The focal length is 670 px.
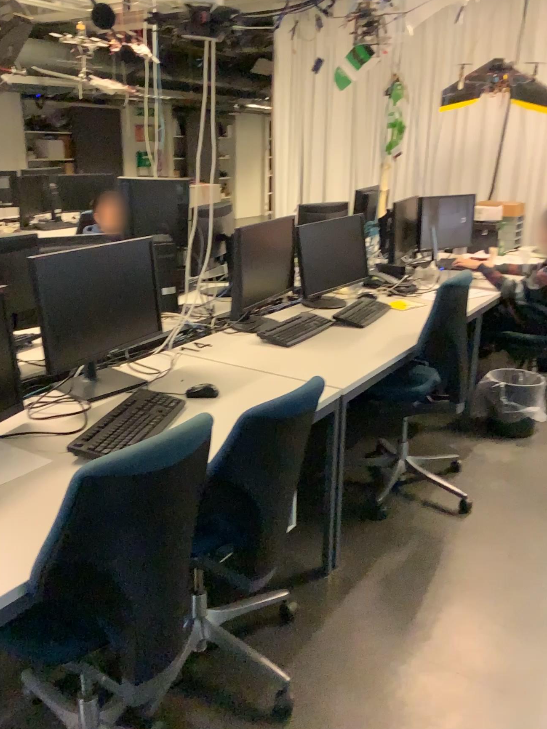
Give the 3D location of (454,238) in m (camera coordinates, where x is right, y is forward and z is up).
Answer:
(1.26, 4.66, 0.88)

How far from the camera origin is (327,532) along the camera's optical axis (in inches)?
98.9

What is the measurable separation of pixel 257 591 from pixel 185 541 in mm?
972

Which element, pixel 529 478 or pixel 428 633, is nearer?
pixel 428 633

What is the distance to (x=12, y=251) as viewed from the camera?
235 cm

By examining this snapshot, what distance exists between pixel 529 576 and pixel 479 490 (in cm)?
66

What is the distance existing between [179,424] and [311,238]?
2196 millimetres

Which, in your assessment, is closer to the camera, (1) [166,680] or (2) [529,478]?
(1) [166,680]

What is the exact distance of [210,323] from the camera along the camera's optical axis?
3.10 metres

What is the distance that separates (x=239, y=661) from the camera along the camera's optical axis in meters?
2.05

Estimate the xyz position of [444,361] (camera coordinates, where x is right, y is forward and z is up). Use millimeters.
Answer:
(721, 2831, 13)

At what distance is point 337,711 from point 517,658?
62 cm

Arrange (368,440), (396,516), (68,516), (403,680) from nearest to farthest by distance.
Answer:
(68,516) → (403,680) → (396,516) → (368,440)

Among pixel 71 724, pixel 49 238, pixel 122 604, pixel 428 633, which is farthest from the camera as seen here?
pixel 49 238

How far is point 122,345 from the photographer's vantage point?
2.36 m

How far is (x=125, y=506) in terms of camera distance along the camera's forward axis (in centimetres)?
125

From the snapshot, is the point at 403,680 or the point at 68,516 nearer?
the point at 68,516

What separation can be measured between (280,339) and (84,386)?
923 millimetres

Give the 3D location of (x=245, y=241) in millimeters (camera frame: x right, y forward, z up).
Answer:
(-121, 2888, 531)

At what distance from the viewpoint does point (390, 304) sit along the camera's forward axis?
3.46m

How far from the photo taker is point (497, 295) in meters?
4.07

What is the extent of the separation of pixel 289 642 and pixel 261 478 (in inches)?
31.1

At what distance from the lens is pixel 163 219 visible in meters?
3.22
